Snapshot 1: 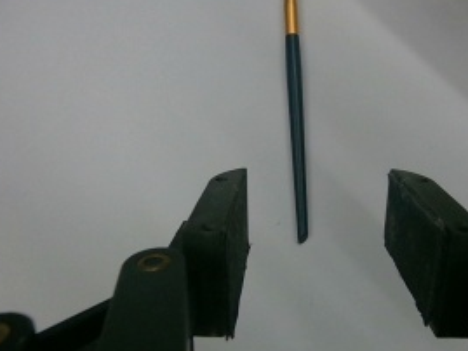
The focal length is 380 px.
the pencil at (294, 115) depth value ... 19.5 centimetres
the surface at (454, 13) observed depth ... 19.2 centimetres
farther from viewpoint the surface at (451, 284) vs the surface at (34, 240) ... The surface at (34, 240)
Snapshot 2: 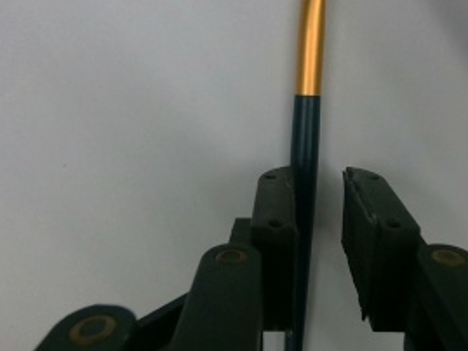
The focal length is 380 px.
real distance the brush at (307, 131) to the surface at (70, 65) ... 7.1 centimetres
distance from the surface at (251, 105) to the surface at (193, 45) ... 2.3 centimetres
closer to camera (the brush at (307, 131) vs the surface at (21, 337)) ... The brush at (307, 131)
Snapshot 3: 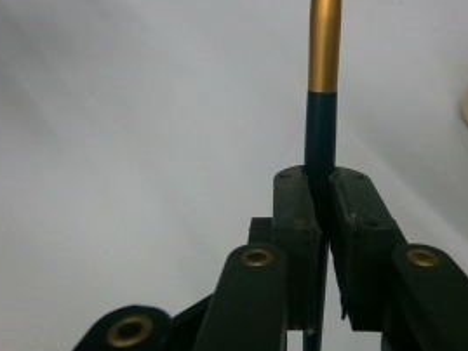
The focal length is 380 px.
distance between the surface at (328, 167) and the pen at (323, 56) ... 2.4 centimetres
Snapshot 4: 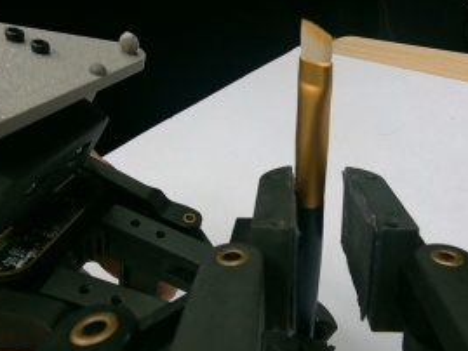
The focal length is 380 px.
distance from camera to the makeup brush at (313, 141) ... 9.3 centimetres
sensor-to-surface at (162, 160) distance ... 45.8 centimetres
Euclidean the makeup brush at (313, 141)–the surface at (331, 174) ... 26.3 centimetres
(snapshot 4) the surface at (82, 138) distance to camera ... 11.4 centimetres
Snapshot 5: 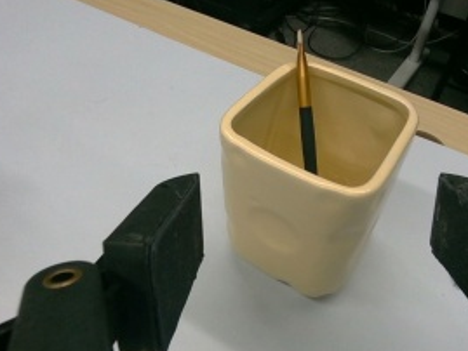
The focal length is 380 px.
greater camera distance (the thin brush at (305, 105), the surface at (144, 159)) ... The surface at (144, 159)
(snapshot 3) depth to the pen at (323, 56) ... 7.7 centimetres
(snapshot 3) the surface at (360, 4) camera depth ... 24.5 centimetres
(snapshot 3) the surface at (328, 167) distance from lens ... 8.2 centimetres
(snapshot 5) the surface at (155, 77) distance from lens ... 39.6 centimetres
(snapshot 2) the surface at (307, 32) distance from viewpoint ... 10.0 centimetres
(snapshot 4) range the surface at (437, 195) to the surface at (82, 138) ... 26.8 centimetres
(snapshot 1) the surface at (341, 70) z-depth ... 19.7 centimetres
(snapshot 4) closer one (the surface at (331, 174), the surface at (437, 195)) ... The surface at (437, 195)
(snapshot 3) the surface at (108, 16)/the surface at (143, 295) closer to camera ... The surface at (143, 295)
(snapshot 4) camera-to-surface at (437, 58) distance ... 49.1 centimetres
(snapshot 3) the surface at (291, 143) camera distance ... 22.1 centimetres
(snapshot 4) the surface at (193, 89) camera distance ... 134.2 centimetres
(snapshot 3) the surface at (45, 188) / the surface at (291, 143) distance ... 14.6 centimetres
